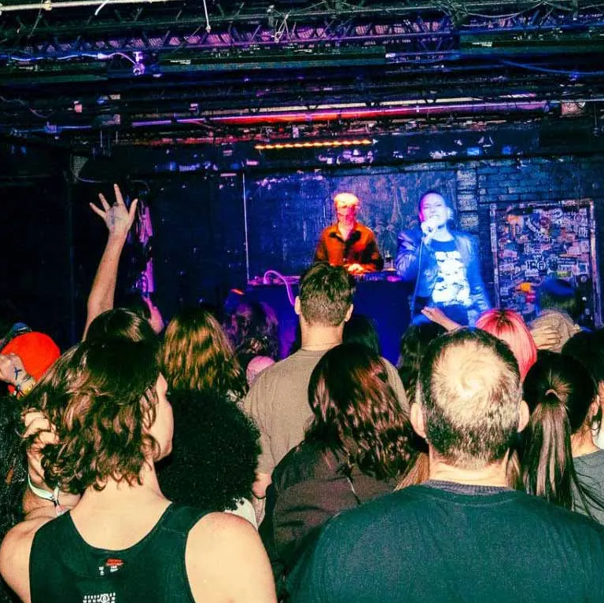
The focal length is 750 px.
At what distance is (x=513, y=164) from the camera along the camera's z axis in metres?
9.80

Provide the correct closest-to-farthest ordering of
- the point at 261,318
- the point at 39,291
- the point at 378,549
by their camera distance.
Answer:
the point at 378,549 < the point at 261,318 < the point at 39,291

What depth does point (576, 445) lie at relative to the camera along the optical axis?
7.61 feet

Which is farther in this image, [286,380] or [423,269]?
[423,269]

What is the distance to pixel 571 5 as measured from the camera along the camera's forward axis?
17.3 ft

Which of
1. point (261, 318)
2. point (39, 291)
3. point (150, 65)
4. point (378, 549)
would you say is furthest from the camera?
point (39, 291)

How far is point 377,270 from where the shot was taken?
888 centimetres

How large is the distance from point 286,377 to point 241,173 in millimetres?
7585

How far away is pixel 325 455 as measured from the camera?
2208 mm

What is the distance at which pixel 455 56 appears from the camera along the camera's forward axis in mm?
5970

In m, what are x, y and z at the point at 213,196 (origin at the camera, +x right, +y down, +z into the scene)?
(-1.20, -1.42, 10.22)

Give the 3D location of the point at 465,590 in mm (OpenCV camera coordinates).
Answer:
(273, 481, 1249)

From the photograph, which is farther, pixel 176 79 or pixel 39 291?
pixel 39 291

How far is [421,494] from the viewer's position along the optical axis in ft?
4.29

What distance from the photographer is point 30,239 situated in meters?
9.05

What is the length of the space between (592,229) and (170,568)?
929cm

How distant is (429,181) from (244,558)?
9.12 metres

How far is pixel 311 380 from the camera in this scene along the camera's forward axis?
7.54 ft

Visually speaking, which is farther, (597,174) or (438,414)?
(597,174)

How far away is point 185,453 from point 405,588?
0.90 meters

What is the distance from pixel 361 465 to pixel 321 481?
13 centimetres

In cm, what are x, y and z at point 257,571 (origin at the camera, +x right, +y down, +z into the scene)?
(-8, 48, 133)

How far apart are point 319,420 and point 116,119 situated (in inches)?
269
